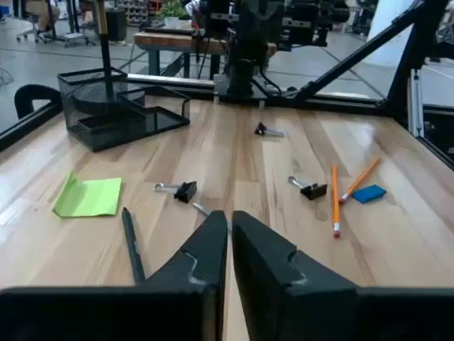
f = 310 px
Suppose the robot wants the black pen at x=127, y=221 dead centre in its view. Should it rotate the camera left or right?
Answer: Left
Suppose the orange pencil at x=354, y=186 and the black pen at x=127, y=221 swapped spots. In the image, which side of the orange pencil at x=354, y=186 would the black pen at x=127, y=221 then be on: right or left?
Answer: Right
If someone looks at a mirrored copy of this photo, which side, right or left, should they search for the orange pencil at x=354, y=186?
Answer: Left
